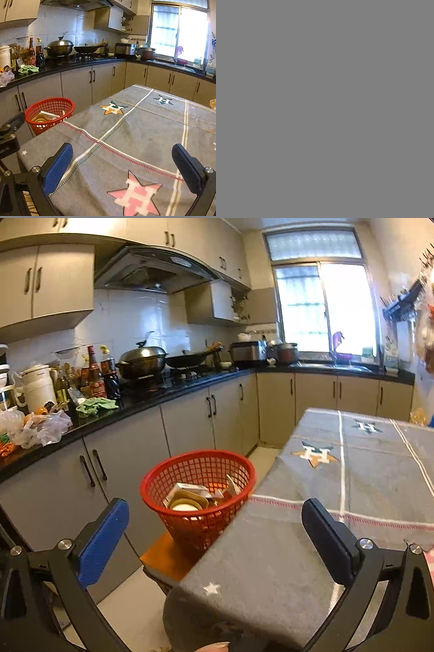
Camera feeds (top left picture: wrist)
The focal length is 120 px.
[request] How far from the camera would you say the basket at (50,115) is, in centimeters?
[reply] Approximately 45.0 centimeters.
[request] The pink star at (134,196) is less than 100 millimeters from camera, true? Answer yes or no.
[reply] No.
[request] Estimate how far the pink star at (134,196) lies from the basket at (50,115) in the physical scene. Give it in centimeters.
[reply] Approximately 41.9 centimeters.
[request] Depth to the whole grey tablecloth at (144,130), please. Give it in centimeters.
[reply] Approximately 33.6 centimeters.
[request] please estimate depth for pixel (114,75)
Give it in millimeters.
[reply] Approximately 1619 millimeters.
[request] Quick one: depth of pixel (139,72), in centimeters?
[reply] Approximately 167.7 centimeters.
